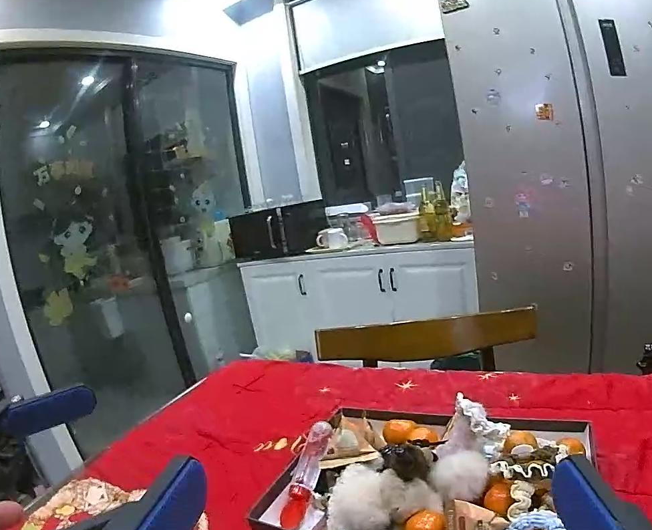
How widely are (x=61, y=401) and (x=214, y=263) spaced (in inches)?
88.40

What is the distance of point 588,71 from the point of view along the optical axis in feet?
3.188

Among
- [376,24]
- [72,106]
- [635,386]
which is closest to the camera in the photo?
[635,386]

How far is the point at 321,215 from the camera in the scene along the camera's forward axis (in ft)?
7.608

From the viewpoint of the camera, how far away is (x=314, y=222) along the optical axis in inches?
89.24

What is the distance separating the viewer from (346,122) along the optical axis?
2351 mm

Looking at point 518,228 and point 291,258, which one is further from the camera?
point 291,258

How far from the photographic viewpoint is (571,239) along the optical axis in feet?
3.653

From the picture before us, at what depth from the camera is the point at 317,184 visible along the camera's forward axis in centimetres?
247.8

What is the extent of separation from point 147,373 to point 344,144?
1656mm

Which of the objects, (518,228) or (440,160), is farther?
(440,160)

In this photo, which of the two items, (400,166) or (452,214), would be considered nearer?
(452,214)

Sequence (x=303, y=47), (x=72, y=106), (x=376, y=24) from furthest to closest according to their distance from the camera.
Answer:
(x=303, y=47) > (x=376, y=24) > (x=72, y=106)

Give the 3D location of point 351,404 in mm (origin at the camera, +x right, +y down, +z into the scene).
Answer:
(37, 207, 590)

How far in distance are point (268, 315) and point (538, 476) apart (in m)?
2.100

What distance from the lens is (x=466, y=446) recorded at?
1.089 feet

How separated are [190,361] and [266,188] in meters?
1.154

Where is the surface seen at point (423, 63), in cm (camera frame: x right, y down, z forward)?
(48.8, -111.9, 202.2)

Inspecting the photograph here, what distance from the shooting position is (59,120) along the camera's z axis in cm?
150.3

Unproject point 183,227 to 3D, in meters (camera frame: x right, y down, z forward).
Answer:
(-0.784, -0.225, 2.178)

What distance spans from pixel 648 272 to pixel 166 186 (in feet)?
7.125

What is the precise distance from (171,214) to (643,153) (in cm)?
209.9

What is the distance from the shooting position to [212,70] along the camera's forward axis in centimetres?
237.7
